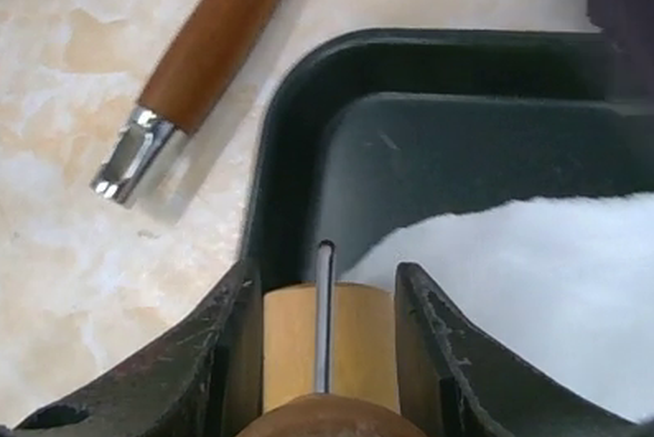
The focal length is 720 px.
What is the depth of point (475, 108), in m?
0.256
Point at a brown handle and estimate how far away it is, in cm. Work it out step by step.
Position in the image: (211, 46)
Edge pixels: (190, 17), (248, 55)
Size in the image = √((248 − 190)² + (55 − 17)²) = 69 px
Physical size ≈ 2.6 cm
Distance = focal length × physical size ÷ size in the image = 720 × 2.6 ÷ 69 = 27.1 cm
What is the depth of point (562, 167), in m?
0.242
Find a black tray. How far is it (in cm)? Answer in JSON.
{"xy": [429, 124], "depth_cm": 25.9}
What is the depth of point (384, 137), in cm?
26.2
